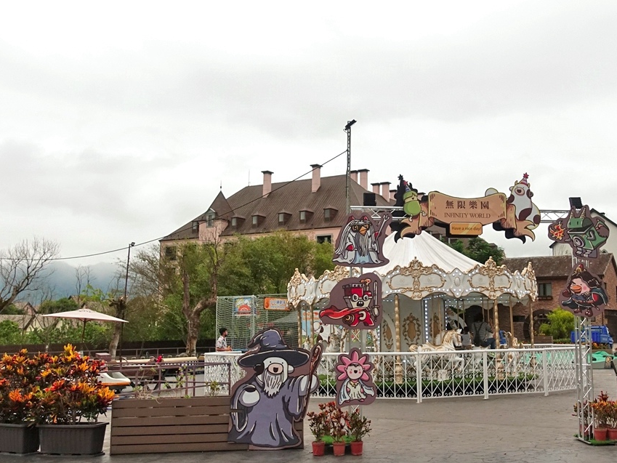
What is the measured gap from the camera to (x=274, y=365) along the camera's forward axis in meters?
10.1

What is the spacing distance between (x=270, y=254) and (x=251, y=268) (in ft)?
4.92

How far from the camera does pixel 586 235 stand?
12181 millimetres

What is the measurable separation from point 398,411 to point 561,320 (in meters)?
32.7

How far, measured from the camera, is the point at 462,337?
20011 millimetres

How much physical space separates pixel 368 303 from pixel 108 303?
32407 mm

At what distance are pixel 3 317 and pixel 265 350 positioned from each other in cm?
3088

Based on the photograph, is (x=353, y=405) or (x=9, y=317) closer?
(x=353, y=405)

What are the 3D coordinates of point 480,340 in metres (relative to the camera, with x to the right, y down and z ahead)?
(5.10, 3.24, 20.83)

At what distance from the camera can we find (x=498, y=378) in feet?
56.1

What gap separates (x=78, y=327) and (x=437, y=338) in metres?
22.3

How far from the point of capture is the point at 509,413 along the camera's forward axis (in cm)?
1353

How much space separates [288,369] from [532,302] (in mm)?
11244

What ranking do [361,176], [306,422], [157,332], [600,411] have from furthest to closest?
[361,176], [157,332], [306,422], [600,411]

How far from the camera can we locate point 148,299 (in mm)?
40606

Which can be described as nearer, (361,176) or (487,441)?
(487,441)

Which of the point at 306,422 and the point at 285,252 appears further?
the point at 285,252

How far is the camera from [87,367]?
10509mm

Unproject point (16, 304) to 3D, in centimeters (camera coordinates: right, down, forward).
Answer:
(-2516, 631, 6396)

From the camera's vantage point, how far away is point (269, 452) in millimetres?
9925

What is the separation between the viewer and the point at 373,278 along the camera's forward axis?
414 inches

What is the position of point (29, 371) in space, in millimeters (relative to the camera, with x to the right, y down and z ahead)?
(-4120, 2085, 10940)

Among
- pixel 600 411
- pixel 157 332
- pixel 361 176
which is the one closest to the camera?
pixel 600 411
